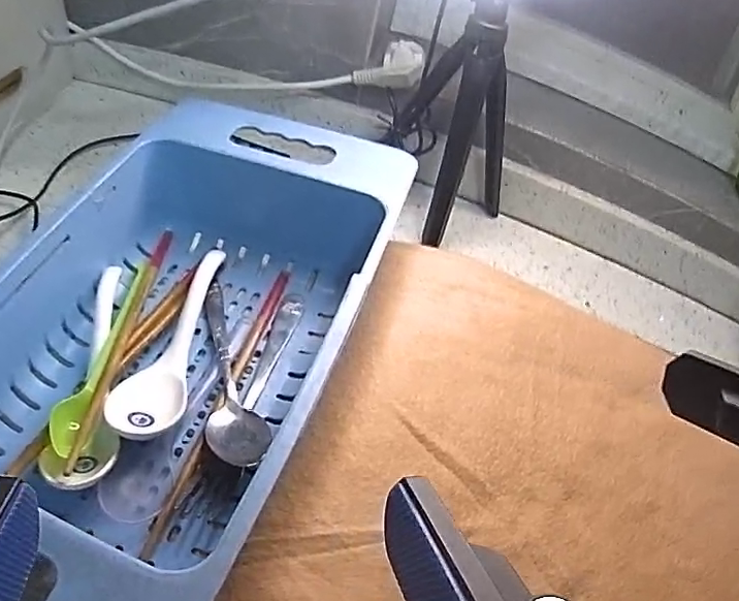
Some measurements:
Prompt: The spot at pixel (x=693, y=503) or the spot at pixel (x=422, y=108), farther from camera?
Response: The spot at pixel (x=422, y=108)

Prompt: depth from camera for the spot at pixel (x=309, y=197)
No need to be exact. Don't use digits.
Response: Forty centimetres

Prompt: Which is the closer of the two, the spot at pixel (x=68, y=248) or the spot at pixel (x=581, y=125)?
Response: The spot at pixel (x=68, y=248)

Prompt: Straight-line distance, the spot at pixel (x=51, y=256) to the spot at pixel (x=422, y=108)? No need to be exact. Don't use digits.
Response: Thirty-two centimetres

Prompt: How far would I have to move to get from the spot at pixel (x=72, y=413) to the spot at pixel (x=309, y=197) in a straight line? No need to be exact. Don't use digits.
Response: Twenty centimetres

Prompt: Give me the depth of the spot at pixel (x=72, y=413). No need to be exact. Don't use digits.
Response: Twenty-nine centimetres

